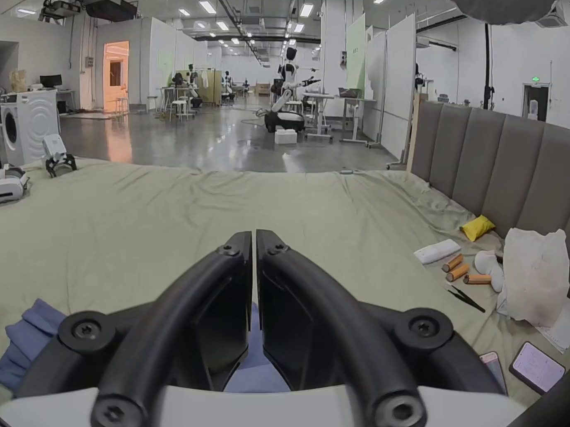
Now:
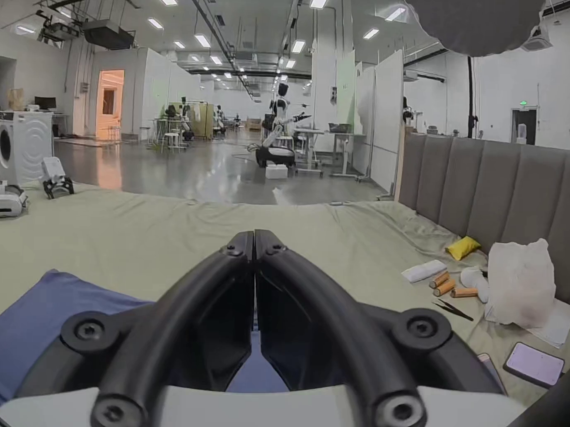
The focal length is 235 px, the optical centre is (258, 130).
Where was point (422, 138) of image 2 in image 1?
[438, 107]
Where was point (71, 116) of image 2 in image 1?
[78, 91]
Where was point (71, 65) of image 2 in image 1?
[74, 40]
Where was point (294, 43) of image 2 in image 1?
[302, 7]
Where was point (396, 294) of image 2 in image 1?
[408, 278]
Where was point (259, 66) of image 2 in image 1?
[266, 30]
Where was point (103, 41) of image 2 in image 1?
[106, 13]
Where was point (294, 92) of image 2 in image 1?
[303, 56]
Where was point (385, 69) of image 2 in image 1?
[396, 34]
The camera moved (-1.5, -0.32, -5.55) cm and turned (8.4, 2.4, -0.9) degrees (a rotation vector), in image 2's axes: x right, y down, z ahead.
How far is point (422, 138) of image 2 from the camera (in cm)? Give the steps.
In image 1: (438, 107)
Lens distortion: too large to triangulate
Depth ≈ 87.5 cm
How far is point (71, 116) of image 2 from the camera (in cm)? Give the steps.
In image 1: (78, 91)
Lens distortion: too large to triangulate
Depth ≈ 572.2 cm
